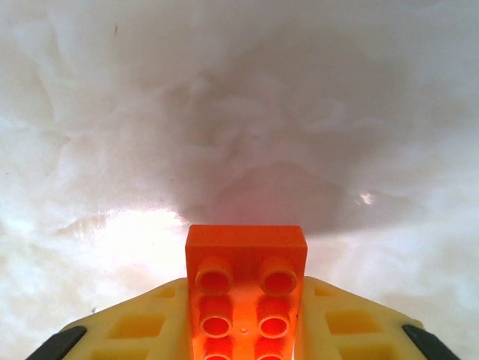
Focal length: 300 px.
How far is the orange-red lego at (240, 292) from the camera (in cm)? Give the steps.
Actual size ~ 3.1 cm
Edge pixels: (189, 292), (301, 292)
Size in the image = 301 - 189 = 112 px
Distance from the camera = focal length * actual size / size in the image = 300 * 3.1 / 112 = 8.3 cm
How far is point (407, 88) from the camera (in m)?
0.084
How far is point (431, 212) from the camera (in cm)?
10.2
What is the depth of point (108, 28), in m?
0.080
